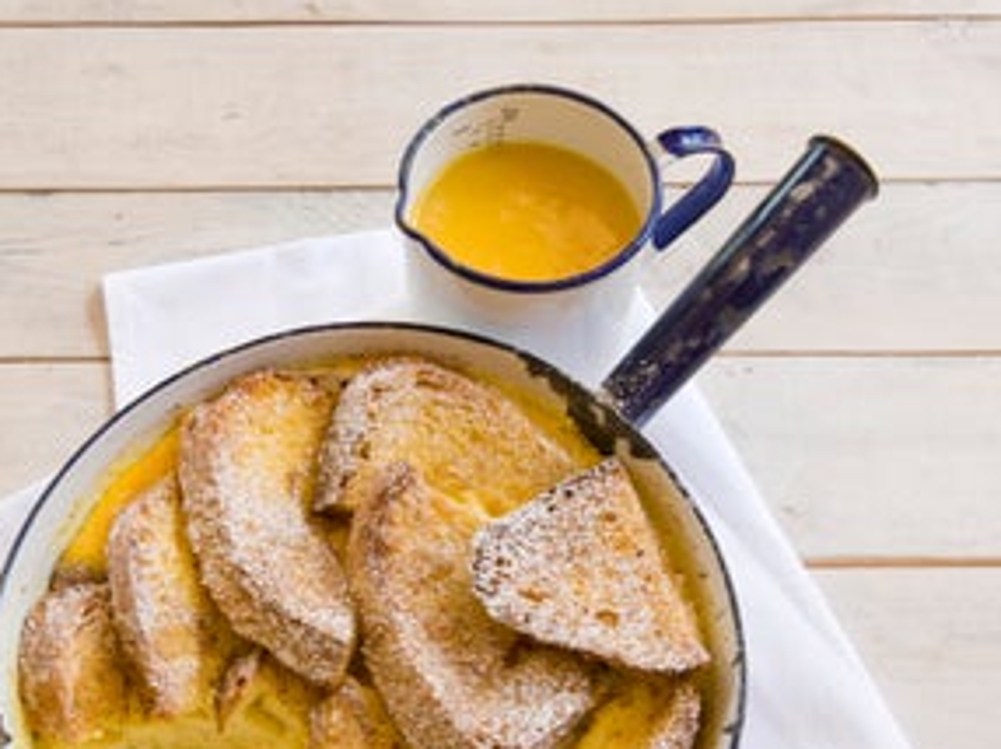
For this image, determine the depth of the bread and butter pudding at x=369, y=656. Measure in meters.
Answer: about 0.792m
